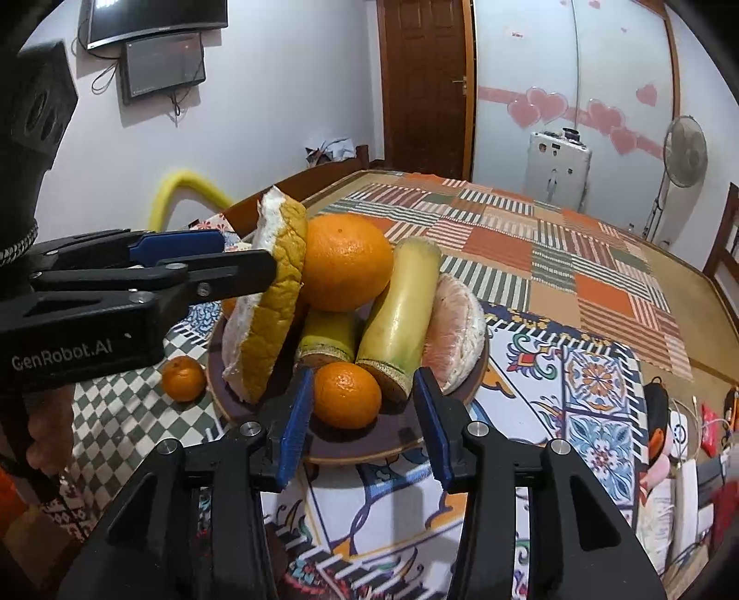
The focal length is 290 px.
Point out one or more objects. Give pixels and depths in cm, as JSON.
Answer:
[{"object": "small orange", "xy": [347, 395], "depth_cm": 12.8}]

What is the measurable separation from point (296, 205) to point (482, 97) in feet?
6.466

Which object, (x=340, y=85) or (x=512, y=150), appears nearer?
(x=512, y=150)

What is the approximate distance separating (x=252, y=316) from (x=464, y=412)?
0.099 meters

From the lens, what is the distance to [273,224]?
0.132 metres

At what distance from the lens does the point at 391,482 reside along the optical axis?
129mm

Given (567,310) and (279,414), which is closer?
(279,414)

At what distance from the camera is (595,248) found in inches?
26.19

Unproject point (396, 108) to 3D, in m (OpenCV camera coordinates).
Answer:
(0.326, -1.828, 2.161)

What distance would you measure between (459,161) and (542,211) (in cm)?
162.7

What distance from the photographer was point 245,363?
13.4 cm

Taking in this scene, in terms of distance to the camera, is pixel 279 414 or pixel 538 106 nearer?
pixel 279 414

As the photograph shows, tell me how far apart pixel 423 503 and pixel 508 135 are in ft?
6.637

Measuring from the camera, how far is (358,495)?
123 mm

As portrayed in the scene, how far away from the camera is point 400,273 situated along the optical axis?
0.176 meters

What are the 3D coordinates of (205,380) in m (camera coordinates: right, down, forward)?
(-0.111, 0.053, 0.178)

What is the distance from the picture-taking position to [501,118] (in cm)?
139.0

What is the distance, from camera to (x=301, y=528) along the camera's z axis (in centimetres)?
10.9
